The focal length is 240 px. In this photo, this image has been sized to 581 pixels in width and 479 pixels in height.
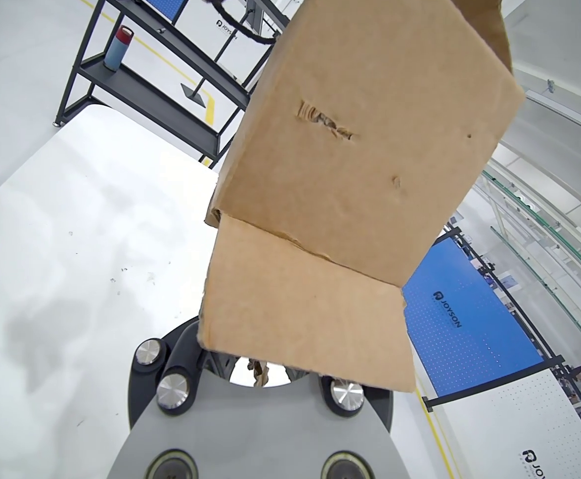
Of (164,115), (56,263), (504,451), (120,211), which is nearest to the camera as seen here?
(56,263)

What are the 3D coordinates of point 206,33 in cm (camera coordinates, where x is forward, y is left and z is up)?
(298.7, 112.9, 276.0)

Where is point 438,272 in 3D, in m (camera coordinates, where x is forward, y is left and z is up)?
(2.593, -1.535, -0.370)

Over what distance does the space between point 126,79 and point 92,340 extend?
1536mm

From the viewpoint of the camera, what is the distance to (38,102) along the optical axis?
3.574 ft

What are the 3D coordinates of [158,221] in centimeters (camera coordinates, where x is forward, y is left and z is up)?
(37.6, 21.9, 2.5)

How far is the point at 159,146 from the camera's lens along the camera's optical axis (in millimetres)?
492

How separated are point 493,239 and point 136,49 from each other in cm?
643.1

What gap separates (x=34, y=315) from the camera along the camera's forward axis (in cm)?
20.3

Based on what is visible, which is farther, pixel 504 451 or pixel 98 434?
pixel 504 451

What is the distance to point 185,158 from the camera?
1.748 feet

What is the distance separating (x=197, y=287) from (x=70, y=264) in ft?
0.519

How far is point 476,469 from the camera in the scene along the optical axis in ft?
6.143

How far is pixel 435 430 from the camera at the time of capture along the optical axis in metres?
2.080

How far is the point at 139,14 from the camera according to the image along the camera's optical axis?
902mm

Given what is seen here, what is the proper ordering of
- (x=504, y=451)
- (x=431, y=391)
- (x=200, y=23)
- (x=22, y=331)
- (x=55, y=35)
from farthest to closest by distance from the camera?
1. (x=200, y=23)
2. (x=431, y=391)
3. (x=504, y=451)
4. (x=55, y=35)
5. (x=22, y=331)

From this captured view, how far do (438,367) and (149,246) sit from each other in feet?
9.252

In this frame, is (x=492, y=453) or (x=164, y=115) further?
(x=492, y=453)

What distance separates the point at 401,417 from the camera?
1819 millimetres

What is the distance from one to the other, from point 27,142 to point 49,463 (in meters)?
1.427

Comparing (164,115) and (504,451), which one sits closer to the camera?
(164,115)

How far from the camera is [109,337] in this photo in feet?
0.791

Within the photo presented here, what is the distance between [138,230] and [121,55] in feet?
4.694
